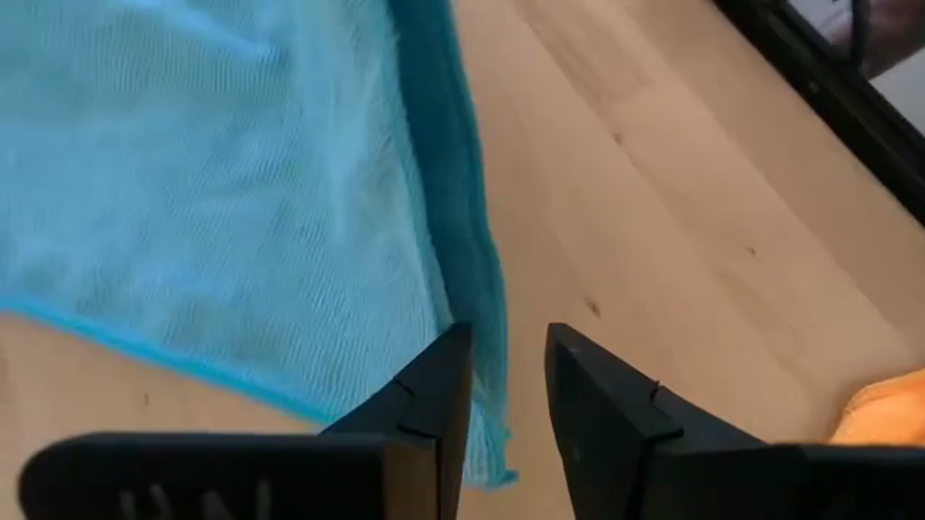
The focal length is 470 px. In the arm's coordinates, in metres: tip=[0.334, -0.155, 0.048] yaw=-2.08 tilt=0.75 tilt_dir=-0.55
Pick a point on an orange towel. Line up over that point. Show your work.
Orange towel: pixel (885, 410)
Spot straight below the gripper: (491, 382)
Gap right in the image ≈ 0.132 m
Gap up in the image ≈ -0.010 m
Image right, in the arm's axes = (cos(yaw), sin(yaw)) = (cos(-2.08), sin(-2.08)) = (-0.487, -0.873)
Image up, in the arm's axes = (-sin(yaw), cos(yaw)) = (0.873, -0.487)
Move = gap right * image right + gap up * image up = 0.132 * (-0.487, -0.873) + (-0.010) * (0.873, -0.487) = (-0.073, -0.110) m
Goal = tip + move = (0.334, -0.155) + (-0.073, -0.110) = (0.261, -0.265) m
Distance to move = sqrt((-0.073)^2 + (-0.110)^2) = 0.132 m
Lined up before moving (within 0.02 m)? 0.132 >= 0.02, so no
